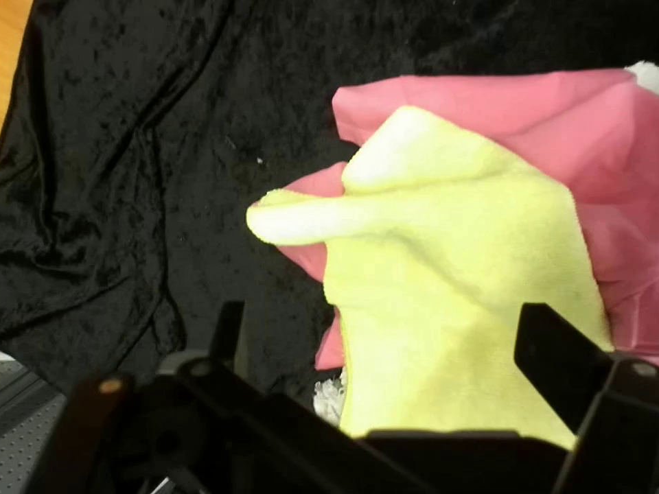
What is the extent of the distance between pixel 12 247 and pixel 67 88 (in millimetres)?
166

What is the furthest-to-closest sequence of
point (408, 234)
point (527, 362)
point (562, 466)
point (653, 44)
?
1. point (653, 44)
2. point (408, 234)
3. point (527, 362)
4. point (562, 466)

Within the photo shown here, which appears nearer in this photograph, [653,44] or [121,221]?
[653,44]

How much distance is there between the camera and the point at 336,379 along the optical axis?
0.41m

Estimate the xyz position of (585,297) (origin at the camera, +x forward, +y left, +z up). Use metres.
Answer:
(0.248, -0.120, -0.024)

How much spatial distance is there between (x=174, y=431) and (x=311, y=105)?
0.32 metres

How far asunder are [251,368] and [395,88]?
261mm

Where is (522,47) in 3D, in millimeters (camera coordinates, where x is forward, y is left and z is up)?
(356, -131, 136)

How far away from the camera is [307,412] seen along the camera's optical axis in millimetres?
92

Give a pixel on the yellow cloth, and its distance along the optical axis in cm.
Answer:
(452,274), 26.6 cm

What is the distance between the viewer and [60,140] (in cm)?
44.8

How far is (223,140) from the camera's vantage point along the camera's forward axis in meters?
0.41

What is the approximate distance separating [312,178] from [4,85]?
0.33 metres

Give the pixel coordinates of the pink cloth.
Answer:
(637, 179)

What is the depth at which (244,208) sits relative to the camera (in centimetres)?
41.8

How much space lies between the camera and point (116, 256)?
0.45m

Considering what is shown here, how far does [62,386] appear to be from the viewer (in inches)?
19.33

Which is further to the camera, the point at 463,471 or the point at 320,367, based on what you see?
the point at 320,367

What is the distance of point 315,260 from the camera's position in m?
0.38
